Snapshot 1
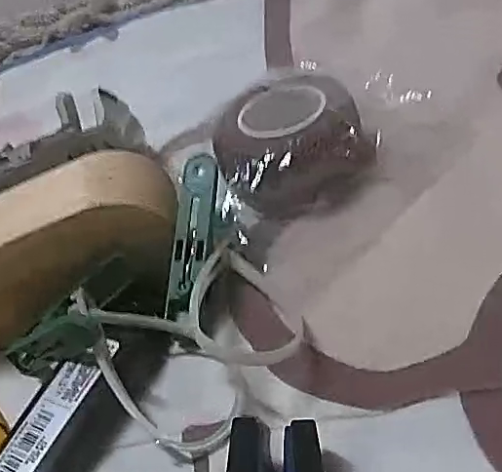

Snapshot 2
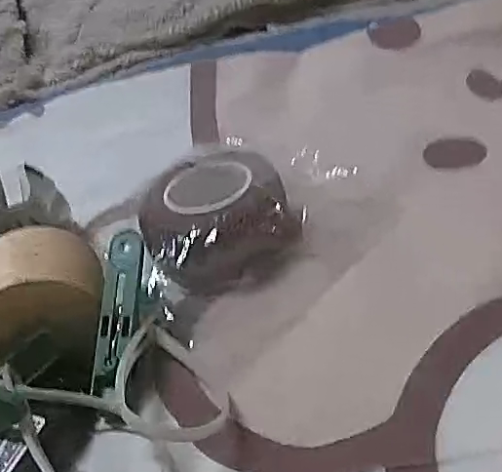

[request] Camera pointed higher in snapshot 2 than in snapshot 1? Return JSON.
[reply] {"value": "yes"}
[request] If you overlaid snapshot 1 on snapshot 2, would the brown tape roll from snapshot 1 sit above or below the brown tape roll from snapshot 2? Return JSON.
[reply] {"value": "above"}
